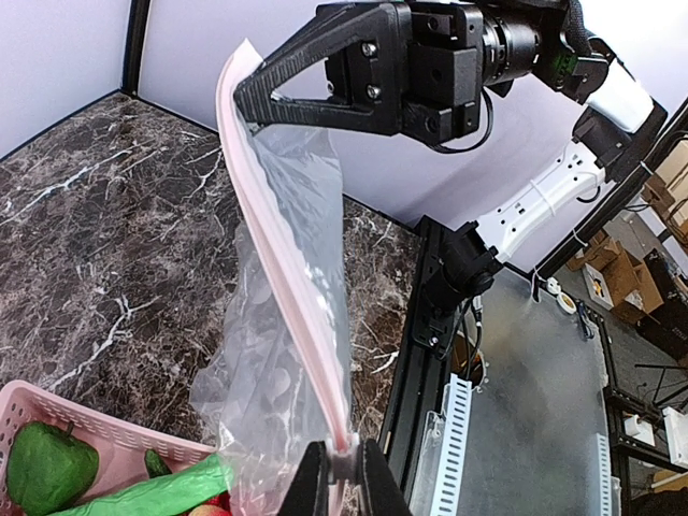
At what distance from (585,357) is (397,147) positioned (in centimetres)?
59.9

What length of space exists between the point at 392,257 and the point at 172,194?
0.372 m

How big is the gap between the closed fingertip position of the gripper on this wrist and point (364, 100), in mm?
150

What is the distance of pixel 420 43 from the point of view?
14.7 centimetres

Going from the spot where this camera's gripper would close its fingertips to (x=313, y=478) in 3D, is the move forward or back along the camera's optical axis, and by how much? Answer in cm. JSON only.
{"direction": "back", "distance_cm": 2.1}

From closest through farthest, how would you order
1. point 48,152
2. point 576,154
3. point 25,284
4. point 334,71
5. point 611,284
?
point 334,71
point 25,284
point 576,154
point 48,152
point 611,284

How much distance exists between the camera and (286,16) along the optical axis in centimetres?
54.7

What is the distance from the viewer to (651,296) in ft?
7.784

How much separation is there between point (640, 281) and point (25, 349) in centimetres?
382.8

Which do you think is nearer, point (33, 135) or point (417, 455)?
point (417, 455)

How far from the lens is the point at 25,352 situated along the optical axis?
11.64 inches

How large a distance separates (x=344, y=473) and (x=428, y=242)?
0.621 m

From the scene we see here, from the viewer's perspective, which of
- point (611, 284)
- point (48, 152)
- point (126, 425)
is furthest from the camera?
point (611, 284)

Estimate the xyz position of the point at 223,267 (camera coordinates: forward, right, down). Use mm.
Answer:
(475, -149, 11)

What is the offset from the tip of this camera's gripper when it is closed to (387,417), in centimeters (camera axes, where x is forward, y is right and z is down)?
(32.8, 6.2, 14.0)

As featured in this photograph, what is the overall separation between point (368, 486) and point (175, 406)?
0.339m

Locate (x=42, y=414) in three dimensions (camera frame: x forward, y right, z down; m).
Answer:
(0.254, -0.281, 0.149)

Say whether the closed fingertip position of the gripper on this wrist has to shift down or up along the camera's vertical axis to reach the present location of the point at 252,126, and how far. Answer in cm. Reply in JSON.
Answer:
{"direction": "up", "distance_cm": 11.3}

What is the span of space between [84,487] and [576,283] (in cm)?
313.6

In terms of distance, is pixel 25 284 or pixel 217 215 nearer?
pixel 25 284

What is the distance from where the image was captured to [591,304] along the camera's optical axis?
94.88 inches

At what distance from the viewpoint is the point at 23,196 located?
1.327ft

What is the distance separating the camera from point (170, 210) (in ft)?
1.645

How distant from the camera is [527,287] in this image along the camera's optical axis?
721 millimetres

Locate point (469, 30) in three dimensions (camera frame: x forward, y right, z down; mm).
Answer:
(129, 57, -97)

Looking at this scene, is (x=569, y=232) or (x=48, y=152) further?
(x=569, y=232)

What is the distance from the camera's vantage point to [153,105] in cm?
65.1
